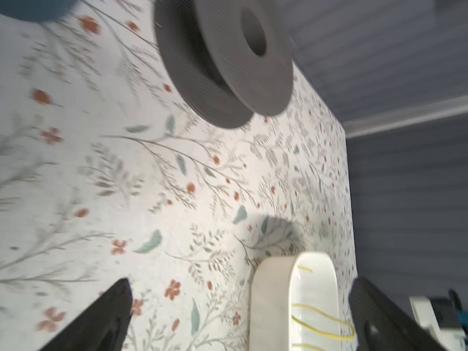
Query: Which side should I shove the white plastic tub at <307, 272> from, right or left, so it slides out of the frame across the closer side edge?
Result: Left.
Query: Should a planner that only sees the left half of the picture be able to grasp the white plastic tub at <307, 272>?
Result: No.
